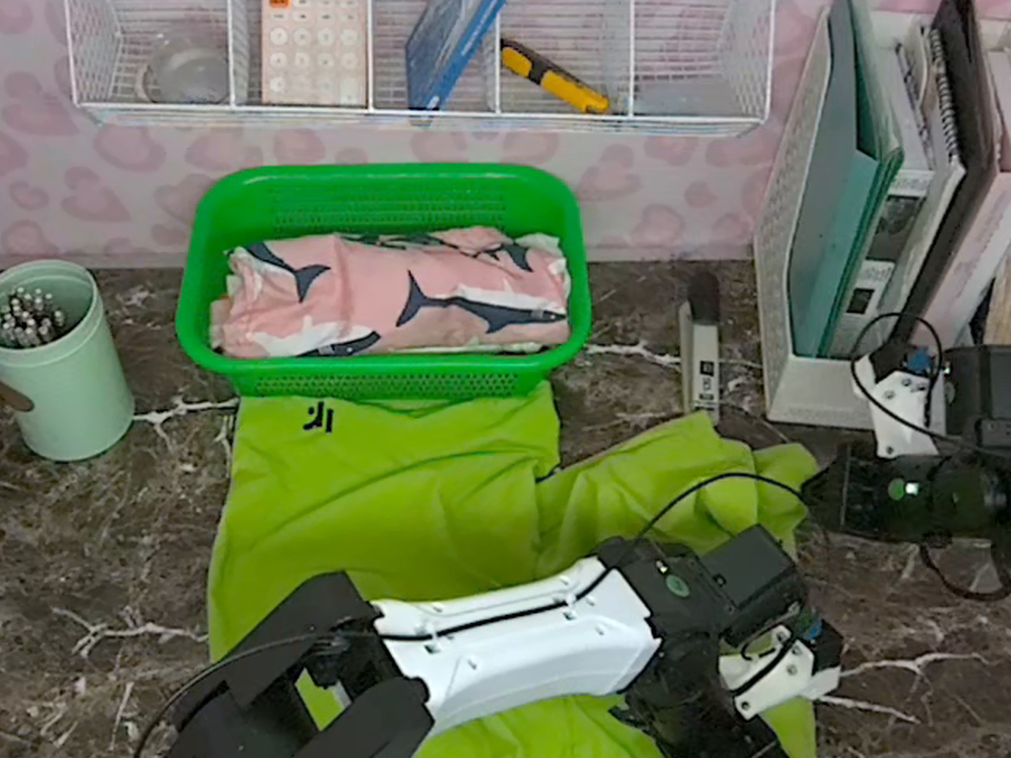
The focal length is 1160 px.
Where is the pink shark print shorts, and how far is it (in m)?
(454, 290), 1.006 m
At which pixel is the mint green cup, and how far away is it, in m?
(47, 332), 0.947 m
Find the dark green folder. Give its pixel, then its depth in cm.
(854, 178), 87.9 cm
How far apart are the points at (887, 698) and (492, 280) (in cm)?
46.5
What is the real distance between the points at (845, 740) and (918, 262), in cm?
39.1
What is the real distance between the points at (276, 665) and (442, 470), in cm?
50.3
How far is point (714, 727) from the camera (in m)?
0.771
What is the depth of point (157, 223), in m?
1.230
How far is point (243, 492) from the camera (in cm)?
102.6
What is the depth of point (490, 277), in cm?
101.4
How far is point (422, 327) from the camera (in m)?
1.013
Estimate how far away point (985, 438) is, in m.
0.738
